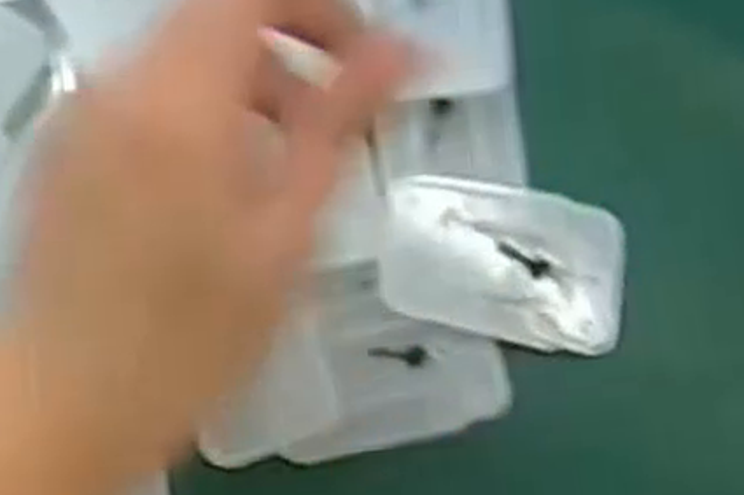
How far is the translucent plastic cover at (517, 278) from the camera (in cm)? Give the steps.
Endpoints: (379, 249), (624, 284)
Physical size ≈ 7.3 cm
Apparent size = √((624 − 379)² + (284 − 249)²) = 247 px
Focal length ≈ 1280 px
Distance from the camera = focal length × physical size / apparent size = 1280 × 7.3 / 247 = 37.8 cm
